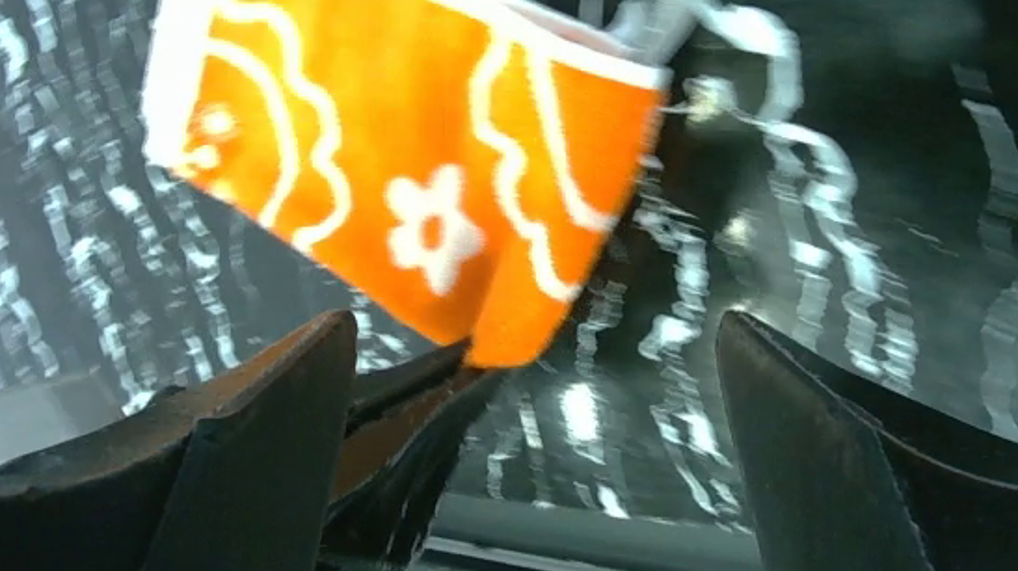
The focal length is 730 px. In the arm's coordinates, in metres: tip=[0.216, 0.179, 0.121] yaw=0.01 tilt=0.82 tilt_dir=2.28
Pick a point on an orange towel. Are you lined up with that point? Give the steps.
Orange towel: pixel (438, 134)
Going straight down, the gripper lands at: (730, 218)
Gap right in the picture ≈ -0.107 m
Gap up in the picture ≈ 0.021 m
Picture right, in the arm's axes = (cos(yaw), sin(yaw)) = (cos(0.01), sin(0.01)) = (1.000, 0.010)
Picture up, in the arm's axes = (-sin(yaw), cos(yaw)) = (-0.010, 1.000)
Move = gap right × picture right + gap up × picture up = -0.107 × (1.000, 0.010) + 0.021 × (-0.010, 1.000) = (-0.107, 0.020) m
Target = tip + move = (0.216, 0.179) + (-0.107, 0.020) = (0.109, 0.199) m
Length of the move = √((-0.107)² + 0.020²) = 0.109 m
Lined up (within 0.02 m)? 0.109 ≥ 0.02, so no
